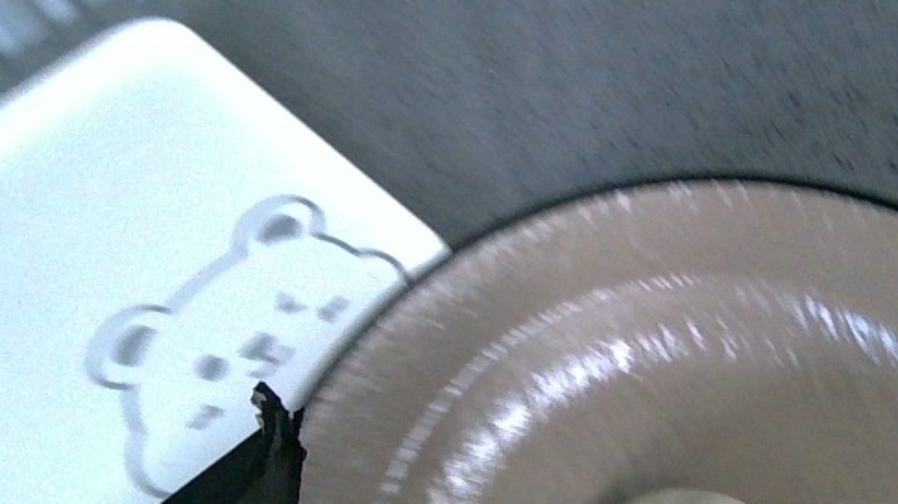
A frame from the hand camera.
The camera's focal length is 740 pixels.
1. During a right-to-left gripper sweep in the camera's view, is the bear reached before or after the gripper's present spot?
after
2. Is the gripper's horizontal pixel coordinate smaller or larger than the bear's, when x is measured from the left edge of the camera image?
larger
